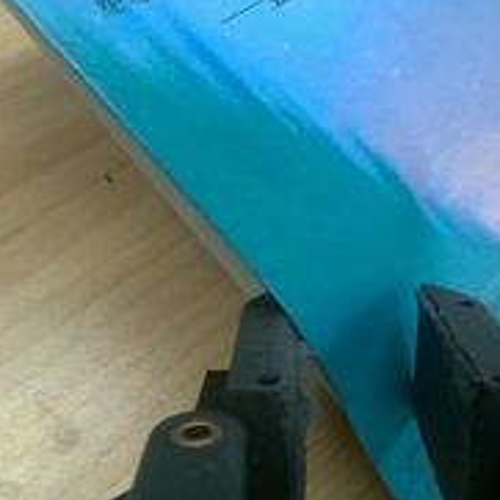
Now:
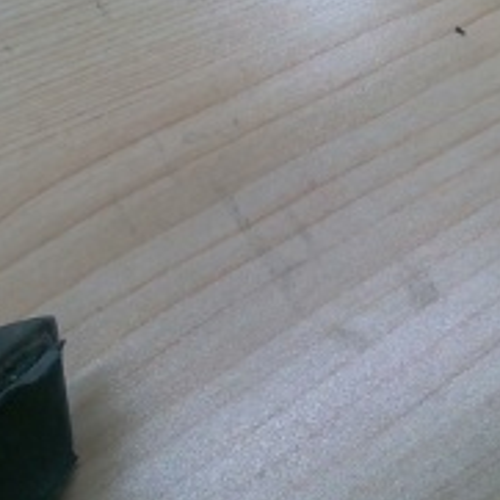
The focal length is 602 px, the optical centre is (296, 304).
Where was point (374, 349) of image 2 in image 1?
[25, 495]
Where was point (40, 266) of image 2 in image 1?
out of view
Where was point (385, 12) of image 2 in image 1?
[41, 159]
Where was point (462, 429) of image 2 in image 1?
out of view
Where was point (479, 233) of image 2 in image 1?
[115, 379]
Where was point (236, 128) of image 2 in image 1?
out of view
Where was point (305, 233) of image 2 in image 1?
out of view
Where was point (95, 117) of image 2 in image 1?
out of view
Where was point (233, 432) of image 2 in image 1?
out of view
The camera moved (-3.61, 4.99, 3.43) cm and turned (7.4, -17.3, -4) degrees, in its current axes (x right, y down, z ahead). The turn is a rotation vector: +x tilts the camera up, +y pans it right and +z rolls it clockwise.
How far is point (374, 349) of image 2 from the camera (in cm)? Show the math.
In image 1: (25, 495)
Lens distortion: small
Without the rotation = (25, 495) rotated by (-7.4, 17.3, 4) degrees = (201, 551)
Parallax in y = 551 - 349 = 202 px
Pixels from centre = 551 - 304 = 247 px
Depth = (focal length * move down - pixels from centre * move ahead) / parallax = (602 * 4.99 - 247 * 3.43) / 202 = (3003.98 - 847.21) / 202 = 2156.77 / 202 = 10.7 cm
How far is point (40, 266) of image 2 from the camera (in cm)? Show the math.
In image 1: out of view, so can't triangulate
Depth: about 11.4 cm
